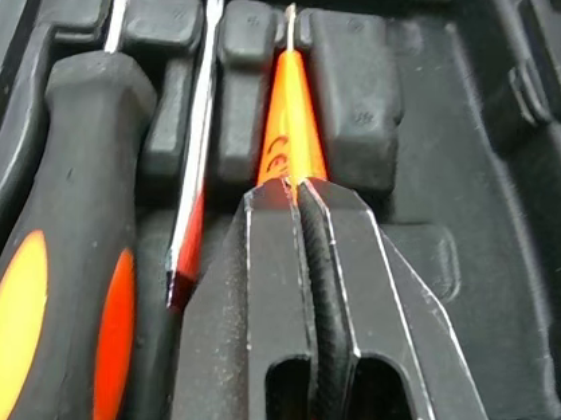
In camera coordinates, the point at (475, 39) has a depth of 153 mm.
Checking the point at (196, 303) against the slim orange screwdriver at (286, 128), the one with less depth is the point at (196, 303).
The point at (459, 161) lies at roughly 139 mm from the camera.
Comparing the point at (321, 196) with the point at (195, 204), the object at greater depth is the point at (195, 204).
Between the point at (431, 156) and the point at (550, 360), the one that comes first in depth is the point at (550, 360).
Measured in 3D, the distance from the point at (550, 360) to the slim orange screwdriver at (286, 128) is 78 mm.
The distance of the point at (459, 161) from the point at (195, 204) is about 72 mm.
